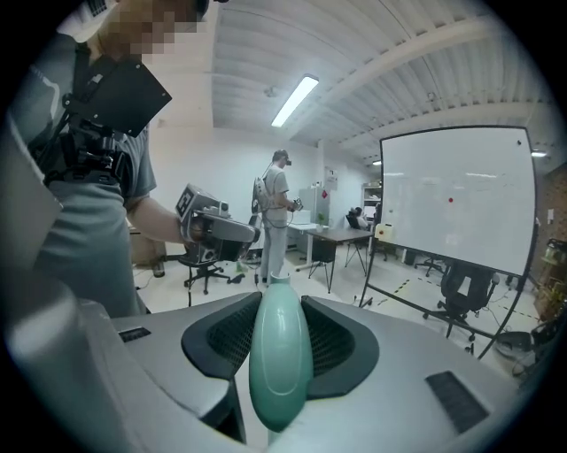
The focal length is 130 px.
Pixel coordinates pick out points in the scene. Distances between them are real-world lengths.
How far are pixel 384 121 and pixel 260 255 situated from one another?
403.0 centimetres

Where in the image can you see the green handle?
(278, 362)

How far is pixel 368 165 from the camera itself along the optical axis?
14.585ft

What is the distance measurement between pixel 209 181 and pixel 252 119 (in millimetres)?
1729

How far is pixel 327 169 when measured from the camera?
3.549 metres

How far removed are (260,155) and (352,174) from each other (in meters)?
3.047

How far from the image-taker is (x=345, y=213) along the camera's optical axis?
13.209 feet

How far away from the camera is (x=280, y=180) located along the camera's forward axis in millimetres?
1443

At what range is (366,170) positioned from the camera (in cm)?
439.4

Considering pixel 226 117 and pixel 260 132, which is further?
pixel 260 132

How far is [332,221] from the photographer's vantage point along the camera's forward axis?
377.5 cm

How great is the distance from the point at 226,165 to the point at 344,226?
3.750 metres

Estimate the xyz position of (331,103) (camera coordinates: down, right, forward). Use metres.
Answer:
(-2.072, 0.897, 1.798)

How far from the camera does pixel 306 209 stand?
3161mm

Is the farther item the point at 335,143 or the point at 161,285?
the point at 335,143

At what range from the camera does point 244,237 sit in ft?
0.718

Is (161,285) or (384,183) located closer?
(384,183)

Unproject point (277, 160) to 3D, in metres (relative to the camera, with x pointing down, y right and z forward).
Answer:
(-0.778, -0.030, 1.587)
